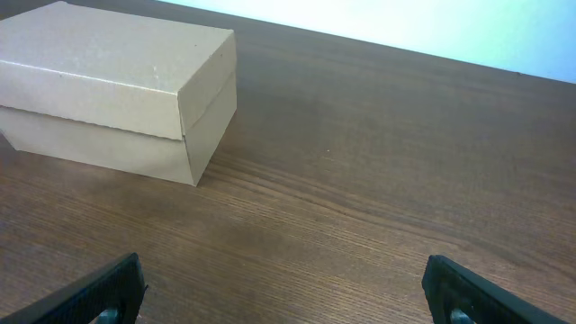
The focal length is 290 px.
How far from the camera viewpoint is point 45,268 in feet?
0.717

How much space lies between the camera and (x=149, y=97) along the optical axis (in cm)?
21.3

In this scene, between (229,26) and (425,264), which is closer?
(425,264)

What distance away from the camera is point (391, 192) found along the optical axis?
11.85 inches

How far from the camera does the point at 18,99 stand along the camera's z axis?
0.237m

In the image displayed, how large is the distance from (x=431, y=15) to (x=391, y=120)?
10.08 inches

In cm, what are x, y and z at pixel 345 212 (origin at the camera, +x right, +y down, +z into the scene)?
(5.7, 4.9, 27.8)

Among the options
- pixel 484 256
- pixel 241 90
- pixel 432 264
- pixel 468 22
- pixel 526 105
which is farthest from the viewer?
pixel 468 22

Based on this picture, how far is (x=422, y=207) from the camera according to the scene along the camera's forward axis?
290 millimetres

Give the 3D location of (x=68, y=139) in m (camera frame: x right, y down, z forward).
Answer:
(-0.201, -0.020, 0.269)

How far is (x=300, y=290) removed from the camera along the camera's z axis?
0.731ft

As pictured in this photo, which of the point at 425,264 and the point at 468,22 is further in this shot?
the point at 468,22

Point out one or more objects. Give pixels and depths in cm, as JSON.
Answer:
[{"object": "container", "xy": [116, 81], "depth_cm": 21.2}]

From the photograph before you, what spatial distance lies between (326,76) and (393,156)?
0.185 m

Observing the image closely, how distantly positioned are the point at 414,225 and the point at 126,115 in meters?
0.268

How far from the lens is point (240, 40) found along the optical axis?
1.719 feet

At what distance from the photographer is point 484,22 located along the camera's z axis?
19.31 inches

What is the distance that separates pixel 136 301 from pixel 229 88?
0.265 m
